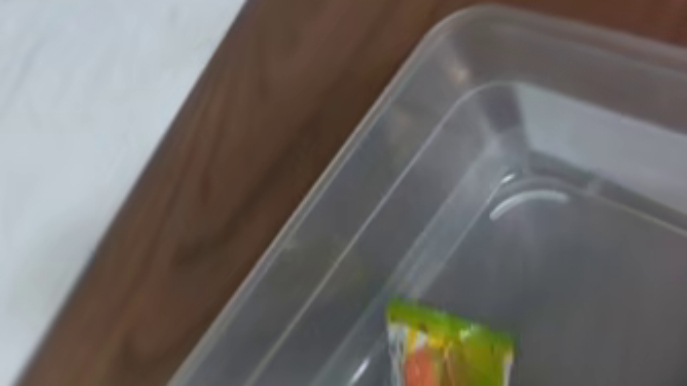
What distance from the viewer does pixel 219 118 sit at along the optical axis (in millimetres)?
433

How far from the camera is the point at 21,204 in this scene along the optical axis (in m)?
0.372

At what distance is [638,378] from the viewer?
0.268 meters

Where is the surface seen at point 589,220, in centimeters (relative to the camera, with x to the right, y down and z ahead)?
(10.0, 1.2, 29.9)

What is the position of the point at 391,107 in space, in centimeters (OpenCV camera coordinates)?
(1.6, -3.0, 25.0)

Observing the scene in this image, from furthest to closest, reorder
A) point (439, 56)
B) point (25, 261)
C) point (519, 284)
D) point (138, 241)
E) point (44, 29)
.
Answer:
point (138, 241)
point (25, 261)
point (44, 29)
point (519, 284)
point (439, 56)

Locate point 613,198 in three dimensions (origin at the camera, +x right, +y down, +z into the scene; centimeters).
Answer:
(10.8, 0.3, 29.6)

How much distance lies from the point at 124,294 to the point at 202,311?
65 mm

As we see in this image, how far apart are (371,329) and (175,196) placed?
0.584 ft

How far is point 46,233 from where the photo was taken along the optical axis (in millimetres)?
392

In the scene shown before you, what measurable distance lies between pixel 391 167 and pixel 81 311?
0.253 m

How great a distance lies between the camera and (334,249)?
257 millimetres

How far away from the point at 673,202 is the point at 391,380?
12.5 cm

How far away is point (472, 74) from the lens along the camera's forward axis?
0.862 feet

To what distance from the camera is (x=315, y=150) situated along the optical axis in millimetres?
387

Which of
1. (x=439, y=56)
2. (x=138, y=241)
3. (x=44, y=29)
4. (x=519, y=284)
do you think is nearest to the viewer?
(x=439, y=56)

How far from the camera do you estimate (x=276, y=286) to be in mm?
243

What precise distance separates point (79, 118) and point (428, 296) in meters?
0.231

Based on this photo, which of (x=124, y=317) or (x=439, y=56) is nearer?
(x=439, y=56)

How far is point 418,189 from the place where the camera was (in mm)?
279

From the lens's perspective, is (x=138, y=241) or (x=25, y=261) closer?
(x=25, y=261)

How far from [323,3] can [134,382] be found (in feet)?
0.865
